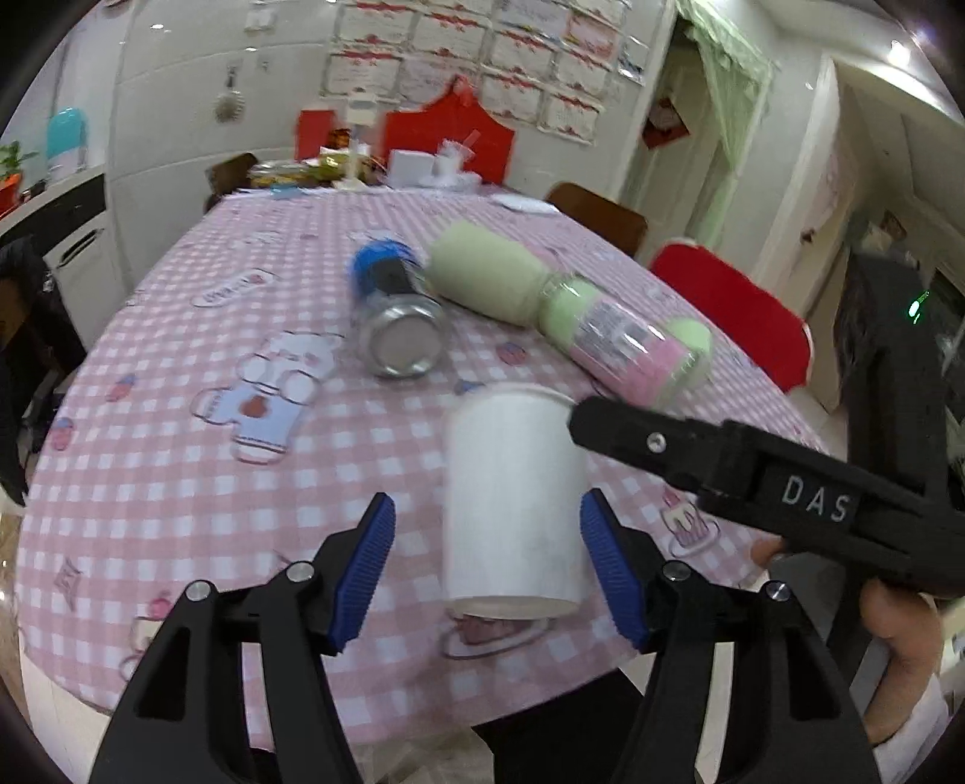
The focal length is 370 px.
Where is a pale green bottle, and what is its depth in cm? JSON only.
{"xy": [489, 280], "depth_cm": 31.0}
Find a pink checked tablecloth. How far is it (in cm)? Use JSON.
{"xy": [182, 458], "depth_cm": 16.2}
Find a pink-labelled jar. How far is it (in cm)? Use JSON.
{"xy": [620, 344], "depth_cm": 26.4}
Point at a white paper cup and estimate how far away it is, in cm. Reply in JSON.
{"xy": [513, 494], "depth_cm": 13.3}
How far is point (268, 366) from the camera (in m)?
0.235
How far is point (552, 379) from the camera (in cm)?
30.0
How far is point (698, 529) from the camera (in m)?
0.211
